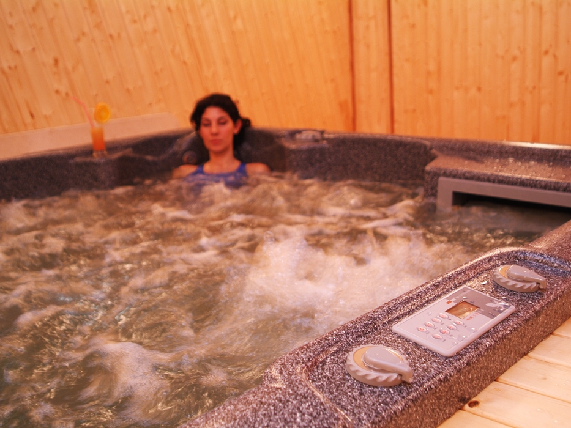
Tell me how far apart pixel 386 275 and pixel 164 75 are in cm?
222

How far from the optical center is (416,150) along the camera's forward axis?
2216 mm

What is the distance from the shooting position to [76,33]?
2.74 metres

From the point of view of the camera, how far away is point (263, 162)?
2789 millimetres

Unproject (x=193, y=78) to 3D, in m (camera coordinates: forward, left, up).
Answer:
(3.25, 0.58, 0.86)

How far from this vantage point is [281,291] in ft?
4.55

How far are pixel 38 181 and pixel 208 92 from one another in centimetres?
134

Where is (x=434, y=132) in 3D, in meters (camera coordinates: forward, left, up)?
(3.69, -1.09, 0.59)

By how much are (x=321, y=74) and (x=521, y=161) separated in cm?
242

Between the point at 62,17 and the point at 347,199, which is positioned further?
the point at 62,17

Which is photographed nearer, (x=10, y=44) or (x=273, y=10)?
(x=10, y=44)

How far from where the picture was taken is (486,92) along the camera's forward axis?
337 cm

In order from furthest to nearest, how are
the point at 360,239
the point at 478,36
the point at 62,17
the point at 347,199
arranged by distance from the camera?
the point at 478,36, the point at 62,17, the point at 347,199, the point at 360,239

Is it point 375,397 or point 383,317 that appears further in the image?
point 383,317

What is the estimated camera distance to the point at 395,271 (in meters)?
1.45

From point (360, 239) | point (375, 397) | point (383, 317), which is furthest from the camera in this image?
point (360, 239)

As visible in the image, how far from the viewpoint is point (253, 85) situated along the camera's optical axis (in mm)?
3592

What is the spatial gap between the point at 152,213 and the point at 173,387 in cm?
126

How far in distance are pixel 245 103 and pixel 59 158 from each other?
4.93ft

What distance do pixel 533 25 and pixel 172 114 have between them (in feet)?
7.49

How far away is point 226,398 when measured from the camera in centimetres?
97

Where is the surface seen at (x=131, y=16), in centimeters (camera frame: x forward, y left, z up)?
(292, 87, 112)

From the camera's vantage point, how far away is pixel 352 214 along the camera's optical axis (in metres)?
2.03
